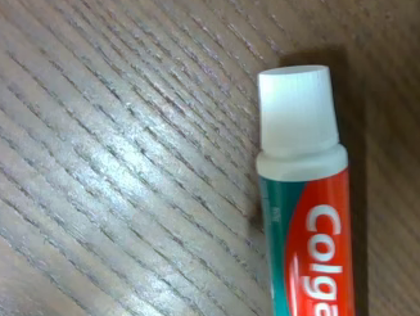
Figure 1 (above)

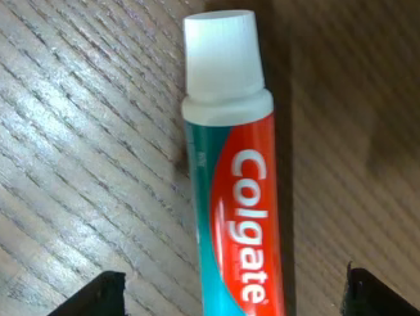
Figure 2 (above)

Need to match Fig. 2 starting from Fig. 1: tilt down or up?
down

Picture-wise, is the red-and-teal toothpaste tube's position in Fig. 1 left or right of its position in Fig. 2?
right

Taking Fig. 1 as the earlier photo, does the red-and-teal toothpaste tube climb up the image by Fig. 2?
yes

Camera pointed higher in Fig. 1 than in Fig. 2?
yes

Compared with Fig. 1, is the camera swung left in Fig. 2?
no

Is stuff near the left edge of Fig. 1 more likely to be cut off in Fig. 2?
yes

